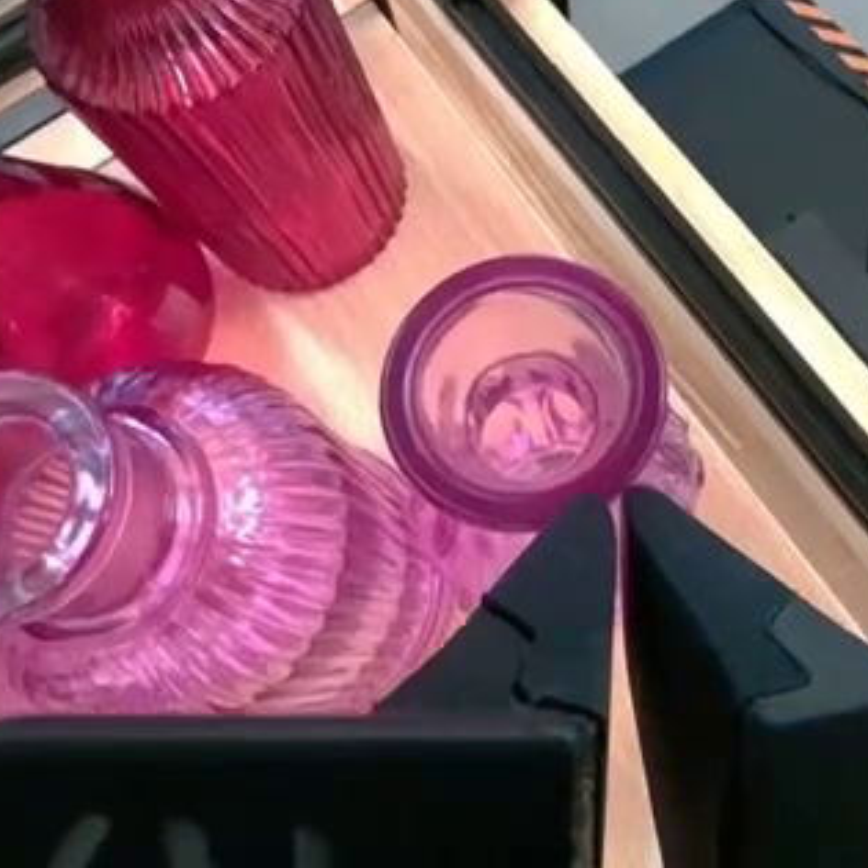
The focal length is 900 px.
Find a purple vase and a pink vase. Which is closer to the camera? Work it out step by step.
Purple vase: at (530, 422), depth ≈ 12.1 cm
Pink vase: at (28, 263), depth ≈ 19.3 cm
Depths: 12.1 < 19.3
Closer to the camera: purple vase
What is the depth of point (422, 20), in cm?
44.9
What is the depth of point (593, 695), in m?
0.06
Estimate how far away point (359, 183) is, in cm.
22.5
